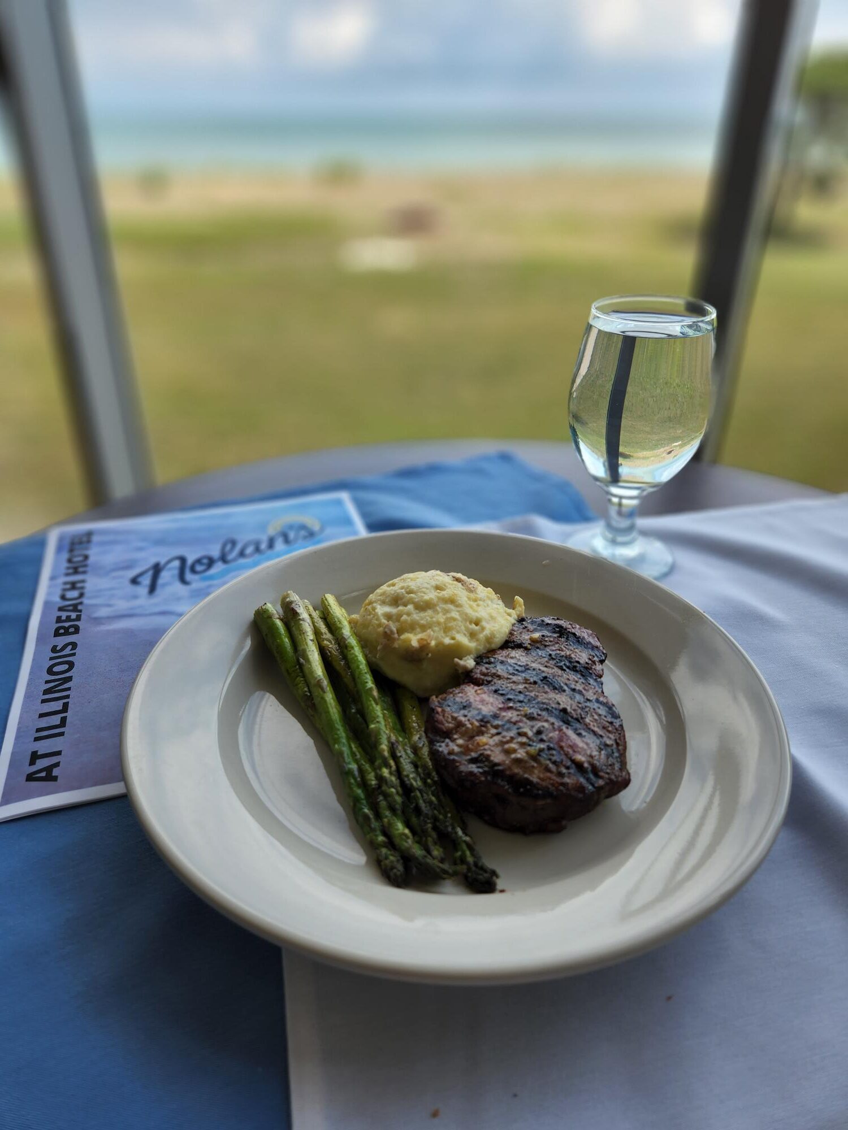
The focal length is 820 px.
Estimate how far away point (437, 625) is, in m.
0.347
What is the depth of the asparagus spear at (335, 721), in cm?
31.8
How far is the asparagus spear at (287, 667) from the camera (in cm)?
35.0
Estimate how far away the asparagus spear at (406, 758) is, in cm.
29.2
